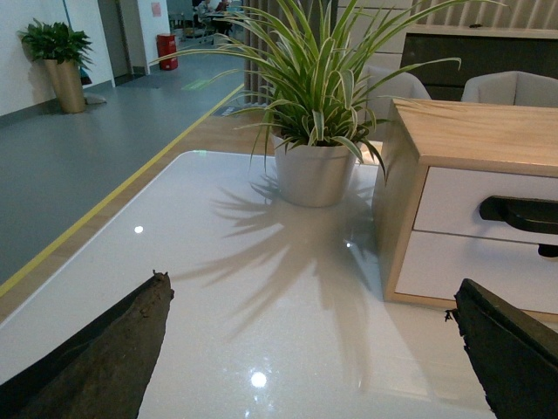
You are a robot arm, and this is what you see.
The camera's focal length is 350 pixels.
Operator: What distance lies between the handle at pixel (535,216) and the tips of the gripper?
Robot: Distance is 347 millimeters.
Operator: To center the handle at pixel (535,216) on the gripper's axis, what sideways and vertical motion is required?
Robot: It's 248 millimeters right and 104 millimeters down in the gripper's frame.
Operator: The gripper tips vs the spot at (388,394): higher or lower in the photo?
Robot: In the photo, the gripper tips appear higher than the spot at (388,394).
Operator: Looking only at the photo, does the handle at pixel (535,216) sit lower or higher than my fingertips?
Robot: The handle at pixel (535,216) is higher in the photo.
